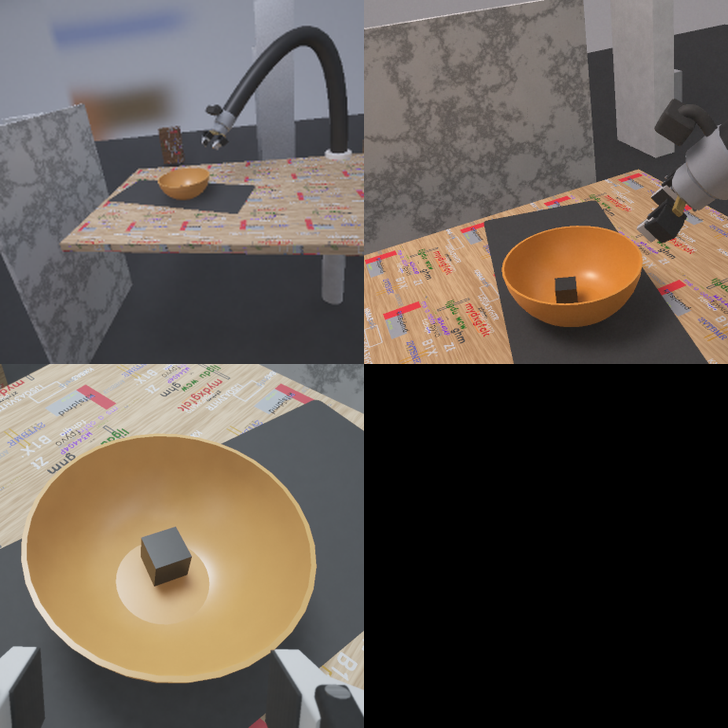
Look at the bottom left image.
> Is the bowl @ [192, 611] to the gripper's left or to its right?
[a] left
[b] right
[b] right
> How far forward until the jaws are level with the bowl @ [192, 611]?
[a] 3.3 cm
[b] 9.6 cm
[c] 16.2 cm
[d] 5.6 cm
[c] 16.2 cm
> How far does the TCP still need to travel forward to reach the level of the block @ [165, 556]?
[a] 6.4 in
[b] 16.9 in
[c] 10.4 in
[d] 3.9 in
[a] 6.4 in
